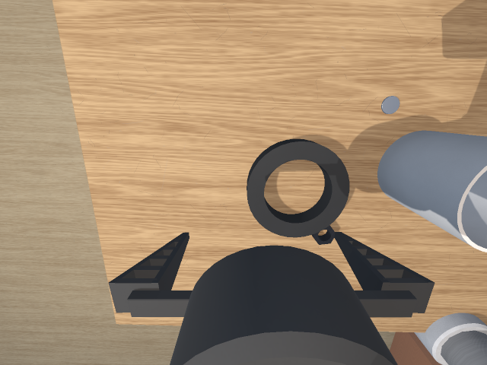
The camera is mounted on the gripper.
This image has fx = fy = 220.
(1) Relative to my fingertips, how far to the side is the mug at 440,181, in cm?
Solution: Right: 14.7 cm
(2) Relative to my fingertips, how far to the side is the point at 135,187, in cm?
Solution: Left: 14.8 cm
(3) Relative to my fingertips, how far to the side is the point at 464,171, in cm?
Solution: Right: 15.2 cm
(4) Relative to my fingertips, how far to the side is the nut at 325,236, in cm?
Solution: Right: 9.1 cm
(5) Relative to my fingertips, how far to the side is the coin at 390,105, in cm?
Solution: Right: 14.5 cm
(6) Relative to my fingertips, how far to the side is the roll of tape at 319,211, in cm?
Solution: Right: 7.5 cm
